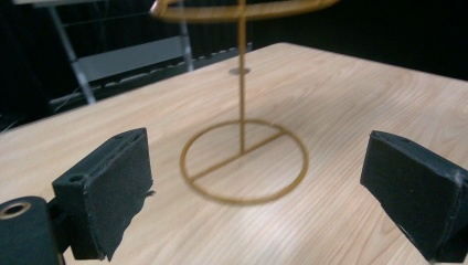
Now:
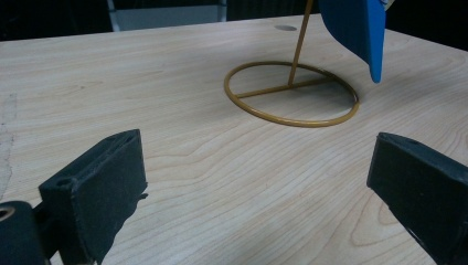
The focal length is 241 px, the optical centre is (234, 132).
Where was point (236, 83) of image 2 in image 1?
[192, 158]
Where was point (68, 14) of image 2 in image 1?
[29, 74]
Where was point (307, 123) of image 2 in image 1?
[259, 199]
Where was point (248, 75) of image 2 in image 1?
[204, 144]
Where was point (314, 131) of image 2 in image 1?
[266, 207]
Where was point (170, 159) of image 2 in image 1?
out of view
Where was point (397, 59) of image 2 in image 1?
[344, 91]
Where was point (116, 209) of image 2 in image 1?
on the gripper
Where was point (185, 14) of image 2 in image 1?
[149, 51]
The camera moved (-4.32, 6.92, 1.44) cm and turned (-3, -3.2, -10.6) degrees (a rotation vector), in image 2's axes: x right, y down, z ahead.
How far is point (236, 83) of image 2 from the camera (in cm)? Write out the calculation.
In image 1: (192, 158)
Lens distortion: small
With the camera's turn undone = (192, 158) rotated by (3, 3.2, 10.6) degrees = (203, 138)
Disparity in y = 138 − 83 = 55 px
Pixels from centre = 138 − 132 = 6 px
Depth = (focal length × move down − pixels from centre × move ahead) / disparity = (241 × 6.92 − 6 × 1.44) / 55 = (1667.72 − 8.64) / 55 = 1659.08 / 55 = 30.2 cm
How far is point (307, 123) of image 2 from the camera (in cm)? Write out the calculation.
In image 1: (259, 199)
Lens distortion: small
With the camera's turn undone = (259, 199) rotated by (3, 3.2, 10.6) degrees = (261, 191)
Disparity in y = 191 − 123 = 68 px
Pixels from centre = 191 − 132 = 59 px
Depth = (focal length × move down − pixels from centre × move ahead) / disparity = (241 × 6.92 − 59 × 1.44) / 68 = (1667.72 − 84.96) / 68 = 1582.76 / 68 = 23.3 cm
